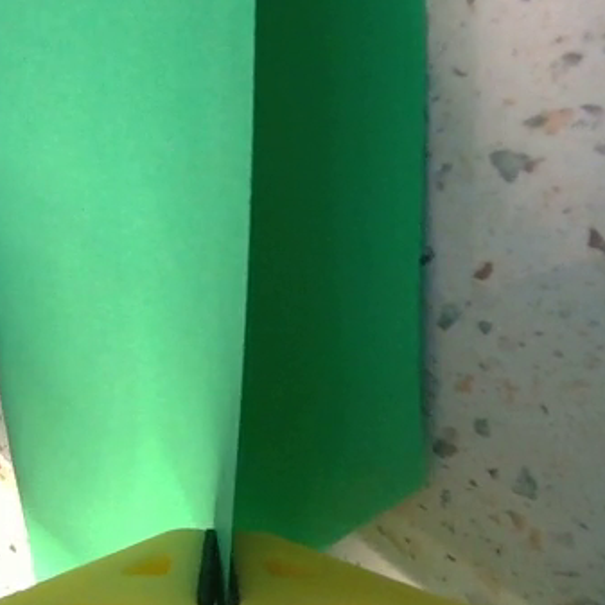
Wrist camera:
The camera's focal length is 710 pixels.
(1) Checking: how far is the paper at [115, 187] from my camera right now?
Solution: In camera coordinates, the paper at [115, 187] has a depth of 4.2 inches.
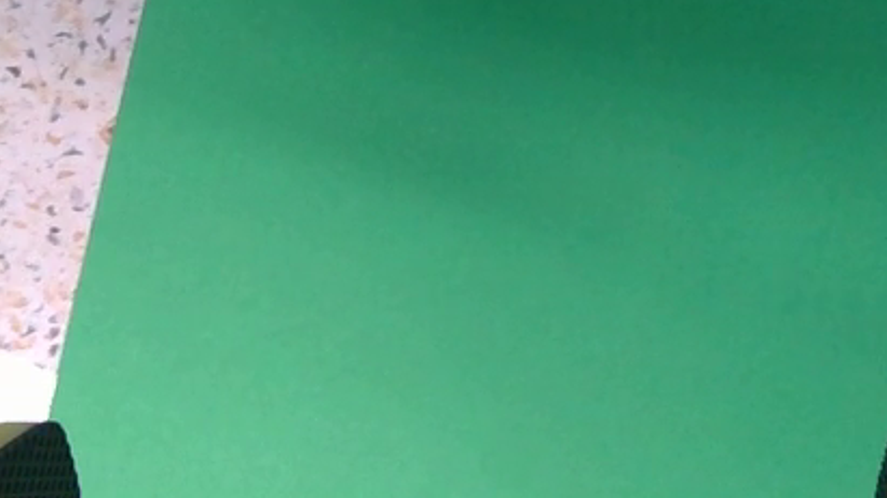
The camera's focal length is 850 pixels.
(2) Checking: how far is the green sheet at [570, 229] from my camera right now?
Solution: In camera coordinates, the green sheet at [570, 229] has a depth of 7.3 inches.
